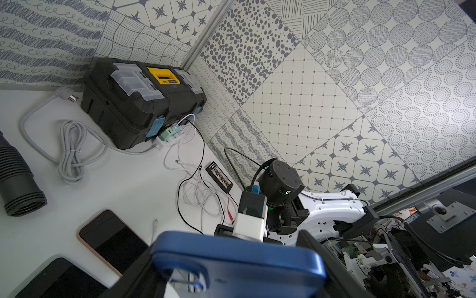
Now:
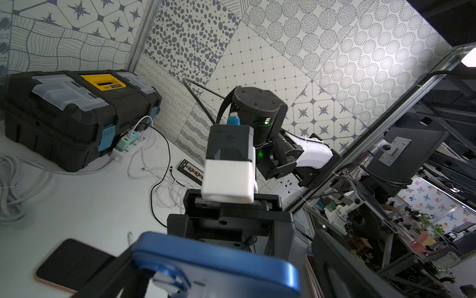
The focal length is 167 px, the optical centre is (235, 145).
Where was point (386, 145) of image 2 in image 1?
[441, 208]
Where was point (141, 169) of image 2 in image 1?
[175, 161]
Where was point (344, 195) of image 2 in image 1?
[373, 247]
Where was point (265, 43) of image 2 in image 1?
[320, 68]
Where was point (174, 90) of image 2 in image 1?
[219, 94]
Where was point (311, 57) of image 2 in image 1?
[368, 92]
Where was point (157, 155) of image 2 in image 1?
[191, 151]
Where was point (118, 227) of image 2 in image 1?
[147, 211]
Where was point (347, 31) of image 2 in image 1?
[417, 73]
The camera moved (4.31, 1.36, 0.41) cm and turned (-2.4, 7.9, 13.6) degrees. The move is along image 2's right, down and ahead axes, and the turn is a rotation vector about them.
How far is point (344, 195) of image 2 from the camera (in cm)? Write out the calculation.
Same point in image 1: (373, 247)
Lens distortion: small, but non-square pixels can throw off triangulation
Depth ≈ 86.6 cm
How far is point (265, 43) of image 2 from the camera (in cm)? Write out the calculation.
Same point in image 1: (320, 68)
Lens distortion: small, but non-square pixels can throw off triangulation
Depth ≈ 67.1 cm
